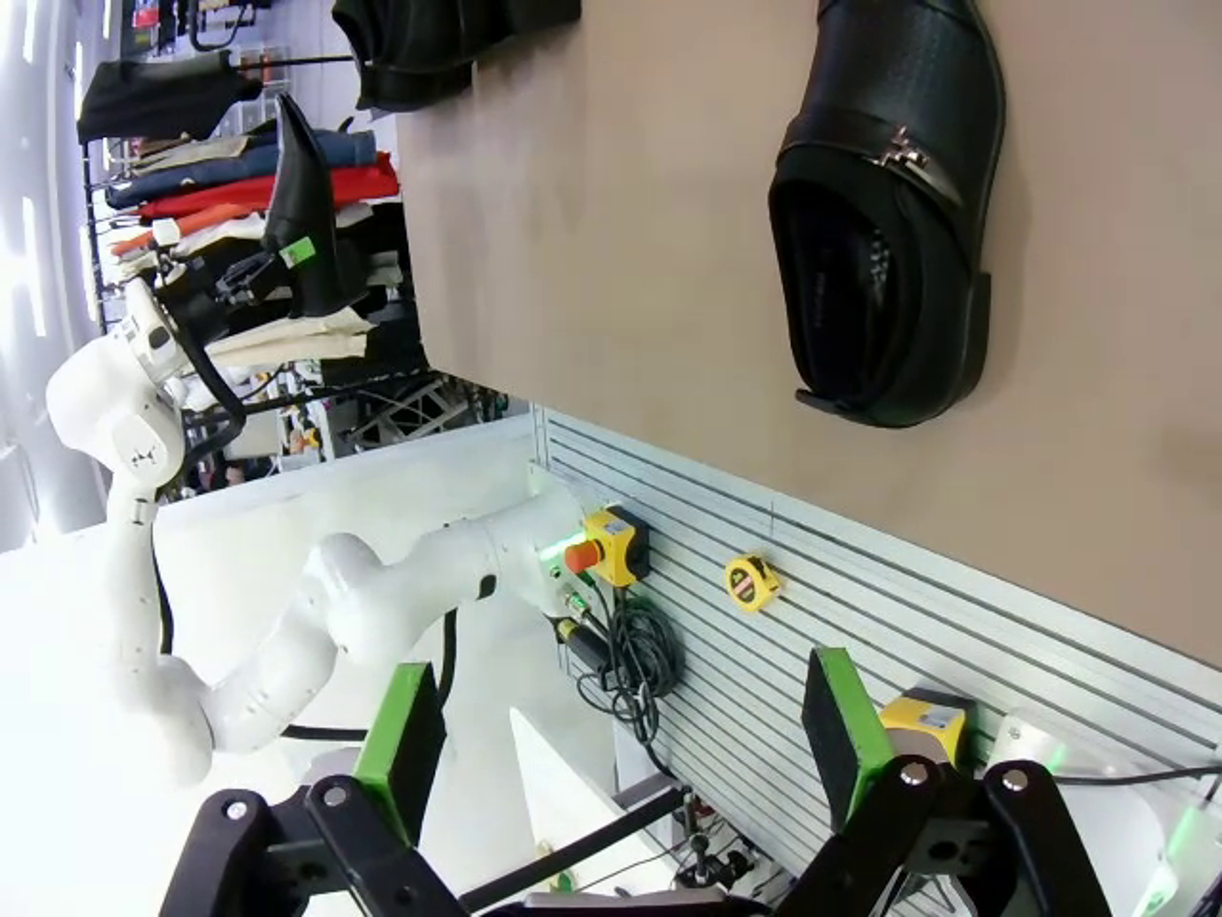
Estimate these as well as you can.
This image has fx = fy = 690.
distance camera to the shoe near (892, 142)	24.9 centimeters.
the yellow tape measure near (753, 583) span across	5.9 centimeters.
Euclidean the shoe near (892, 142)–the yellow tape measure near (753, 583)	52.2 centimeters.
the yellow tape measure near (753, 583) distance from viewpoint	70.4 centimeters.
